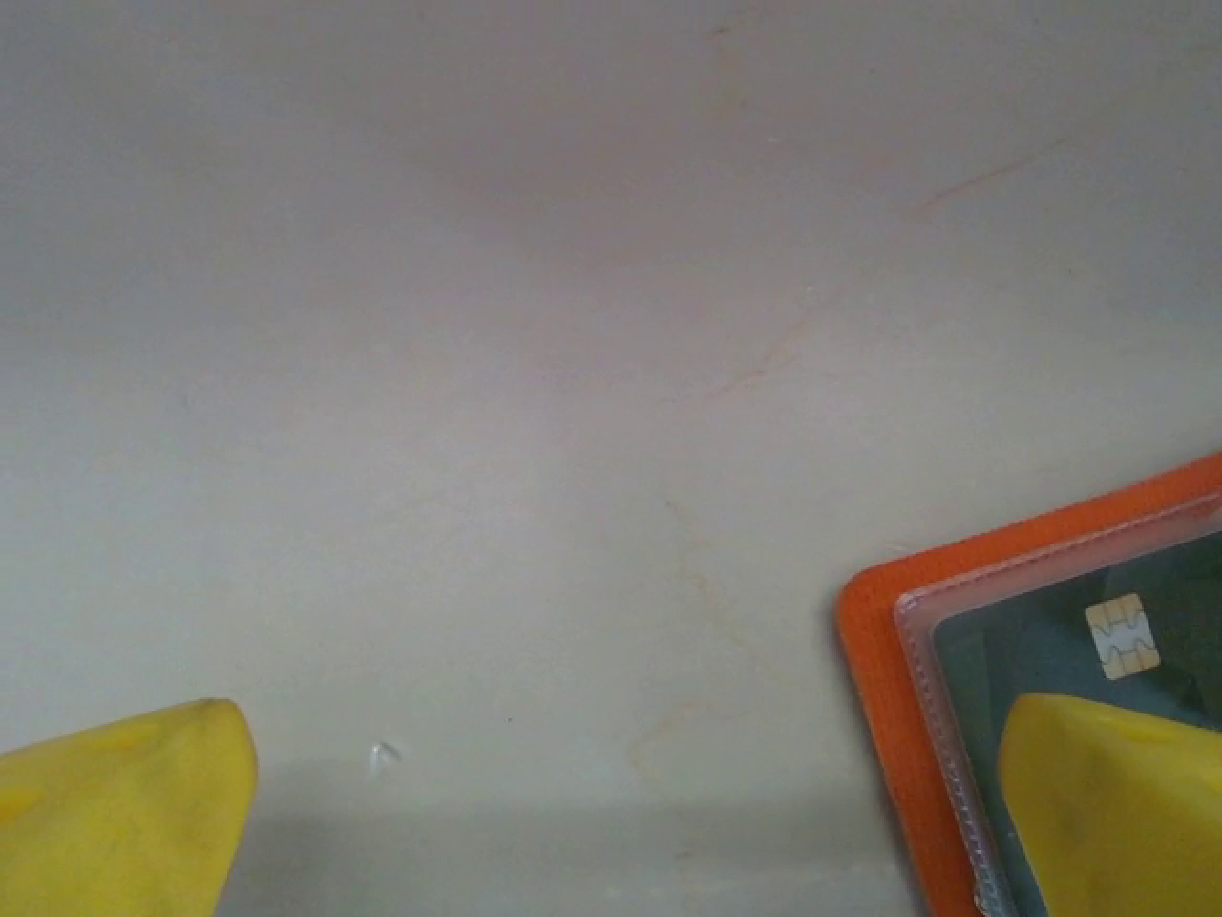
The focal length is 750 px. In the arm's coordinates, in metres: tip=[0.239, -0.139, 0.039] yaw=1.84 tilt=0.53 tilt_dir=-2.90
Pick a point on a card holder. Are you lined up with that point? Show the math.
Card holder: at (883, 650)
Spot straight below the gripper: (621, 691)
Offset right in the picture ≈ 0.040 m
Offset up in the picture ≈ 0.007 m
Picture right, in the arm's axes = (cos(yaw), sin(yaw)) = (cos(1.84), sin(1.84)) = (-0.266, 0.964)
Picture up, in the arm's axes = (-sin(yaw), cos(yaw)) = (-0.964, -0.266)
Move = offset right × picture right + offset up × picture up = 0.040 × (-0.266, 0.964) + 0.007 × (-0.964, -0.266) = (-0.017, 0.037) m
Target = tip + move = (0.239, -0.139) + (-0.017, 0.037) = (0.222, -0.102) m
Length of the move = √((-0.017)² + 0.037²) = 0.041 m
Lined up (within 0.02 m)? 0.041 ≥ 0.02, so no
